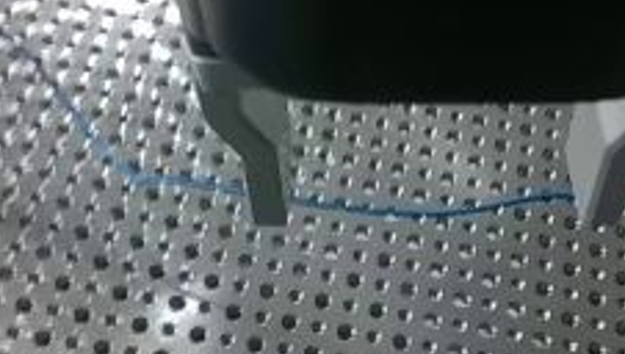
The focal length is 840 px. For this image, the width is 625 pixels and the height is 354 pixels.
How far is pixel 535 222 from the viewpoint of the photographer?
45.2 centimetres

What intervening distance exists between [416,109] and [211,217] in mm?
134

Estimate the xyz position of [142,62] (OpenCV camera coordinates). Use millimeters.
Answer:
(-98, -67, 496)

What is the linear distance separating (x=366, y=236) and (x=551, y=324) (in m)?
0.106

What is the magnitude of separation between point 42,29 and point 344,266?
22.9 centimetres

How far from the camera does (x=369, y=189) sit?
0.462 metres

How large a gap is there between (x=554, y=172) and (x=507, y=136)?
0.034 m

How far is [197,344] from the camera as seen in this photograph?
412 mm

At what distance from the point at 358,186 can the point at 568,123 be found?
0.134 meters

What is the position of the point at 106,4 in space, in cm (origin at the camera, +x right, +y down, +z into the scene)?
(-12.3, -10.4, 51.5)

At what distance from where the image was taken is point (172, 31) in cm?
50.7

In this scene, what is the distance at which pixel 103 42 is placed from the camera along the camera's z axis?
1.641 ft

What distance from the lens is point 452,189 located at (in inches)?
18.11

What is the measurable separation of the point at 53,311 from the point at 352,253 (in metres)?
0.150

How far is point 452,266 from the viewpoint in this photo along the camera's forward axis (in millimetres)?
437

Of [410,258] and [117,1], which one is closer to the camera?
[410,258]

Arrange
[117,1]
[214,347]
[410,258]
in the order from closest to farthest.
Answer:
[214,347], [410,258], [117,1]

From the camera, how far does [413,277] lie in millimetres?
433

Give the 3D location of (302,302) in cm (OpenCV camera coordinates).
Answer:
(-0.5, 6.4, 42.5)

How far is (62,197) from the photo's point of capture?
449 mm

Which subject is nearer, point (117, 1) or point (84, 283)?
point (84, 283)

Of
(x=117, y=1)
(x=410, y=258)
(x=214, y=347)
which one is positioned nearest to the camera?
(x=214, y=347)

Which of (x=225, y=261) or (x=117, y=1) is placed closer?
(x=225, y=261)
